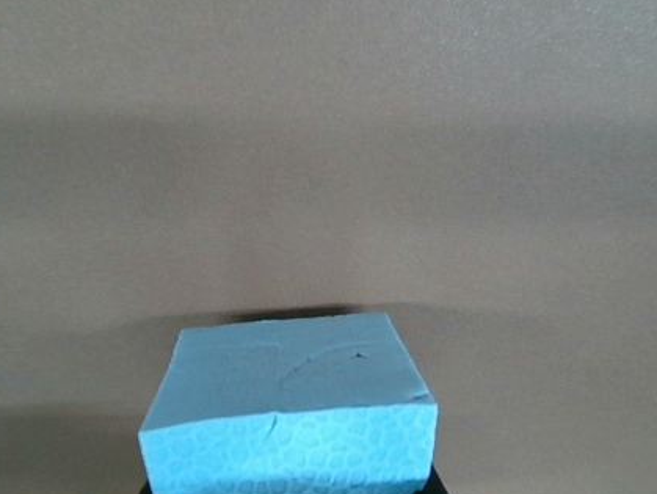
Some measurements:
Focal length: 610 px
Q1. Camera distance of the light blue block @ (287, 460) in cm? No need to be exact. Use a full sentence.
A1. Relative to the camera, the light blue block @ (287, 460) sits at a depth of 12 centimeters.

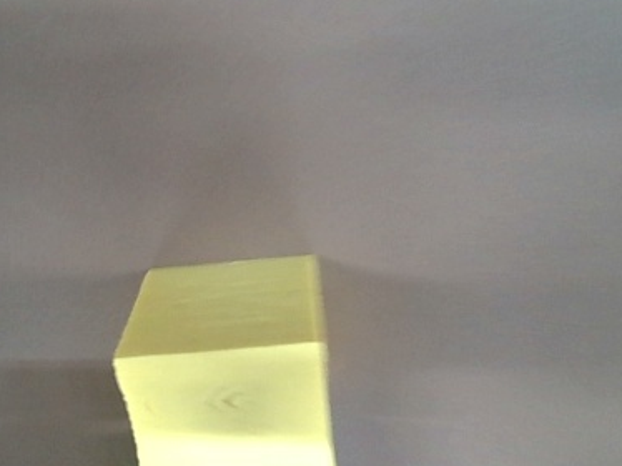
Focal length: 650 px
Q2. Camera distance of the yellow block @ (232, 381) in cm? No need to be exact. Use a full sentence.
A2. Relative to the camera, the yellow block @ (232, 381) sits at a depth of 19 centimeters.

